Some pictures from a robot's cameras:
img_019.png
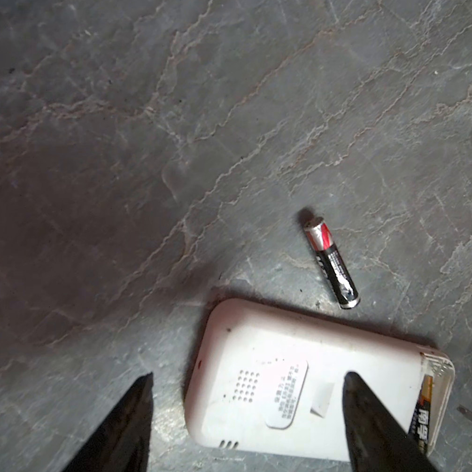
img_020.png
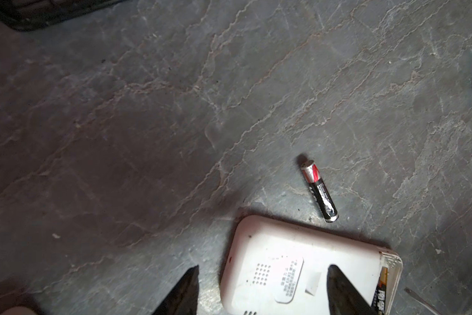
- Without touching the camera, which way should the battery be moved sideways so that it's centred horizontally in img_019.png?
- left
